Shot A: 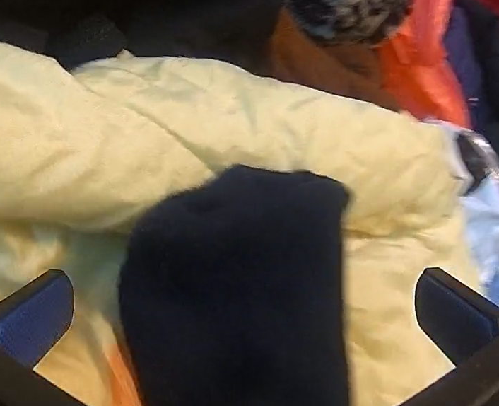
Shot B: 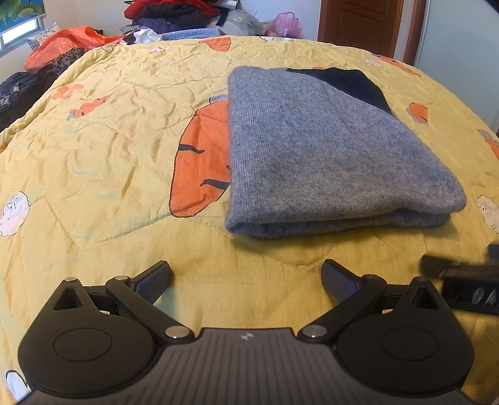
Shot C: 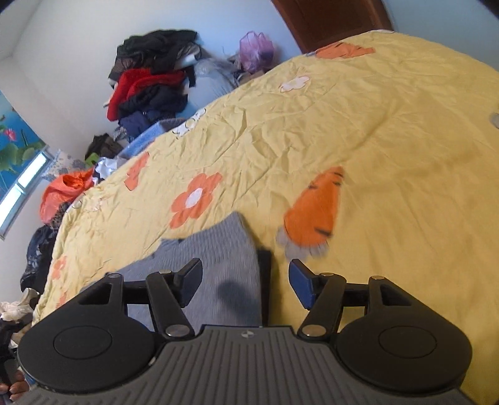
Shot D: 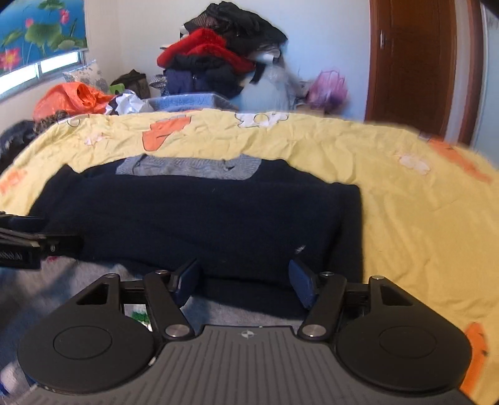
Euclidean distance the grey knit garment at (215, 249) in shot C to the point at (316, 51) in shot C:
21.0 in
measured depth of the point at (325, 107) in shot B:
8.1 in
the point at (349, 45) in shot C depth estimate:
15.6 in
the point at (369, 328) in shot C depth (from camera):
2.1 in
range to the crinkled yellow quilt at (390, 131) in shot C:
7.9 in
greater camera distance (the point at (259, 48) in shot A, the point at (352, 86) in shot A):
The point at (352, 86) in shot A
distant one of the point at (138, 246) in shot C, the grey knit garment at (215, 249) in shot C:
The point at (138, 246) in shot C
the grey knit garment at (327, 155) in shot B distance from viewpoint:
7.2 in
